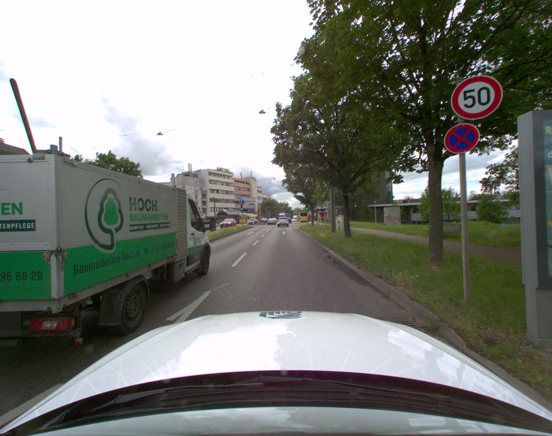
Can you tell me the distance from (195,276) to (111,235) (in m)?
3.55

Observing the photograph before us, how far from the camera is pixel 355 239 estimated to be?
43.1 feet

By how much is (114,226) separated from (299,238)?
14745mm

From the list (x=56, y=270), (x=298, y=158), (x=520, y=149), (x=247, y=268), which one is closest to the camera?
(x=56, y=270)

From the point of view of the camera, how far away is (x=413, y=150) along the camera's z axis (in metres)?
7.13

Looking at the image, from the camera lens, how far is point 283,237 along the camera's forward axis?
61.0ft

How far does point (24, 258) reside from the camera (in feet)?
6.30

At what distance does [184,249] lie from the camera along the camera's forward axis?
5.47 meters

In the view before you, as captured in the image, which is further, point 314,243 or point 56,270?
point 314,243

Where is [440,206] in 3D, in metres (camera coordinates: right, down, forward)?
(3.97, -0.28, 6.21)

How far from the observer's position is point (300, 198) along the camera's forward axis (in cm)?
3012

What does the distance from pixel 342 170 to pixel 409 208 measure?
2189 inches

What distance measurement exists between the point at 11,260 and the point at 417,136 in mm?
7385

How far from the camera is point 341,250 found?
31.8 feet

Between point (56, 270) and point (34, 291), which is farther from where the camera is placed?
point (56, 270)

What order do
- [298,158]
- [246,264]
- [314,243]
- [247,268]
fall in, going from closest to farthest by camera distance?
[247,268] → [246,264] → [298,158] → [314,243]

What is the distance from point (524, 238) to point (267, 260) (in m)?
6.84

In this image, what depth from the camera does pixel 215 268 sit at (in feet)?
25.7

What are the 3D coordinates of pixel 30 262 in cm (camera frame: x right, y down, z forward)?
(-184, 33, 196)

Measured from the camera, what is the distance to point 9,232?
1819 mm

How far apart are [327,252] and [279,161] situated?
215 inches

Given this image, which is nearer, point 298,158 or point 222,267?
point 222,267

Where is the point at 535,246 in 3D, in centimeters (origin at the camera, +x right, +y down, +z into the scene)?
(291, 31, 289)
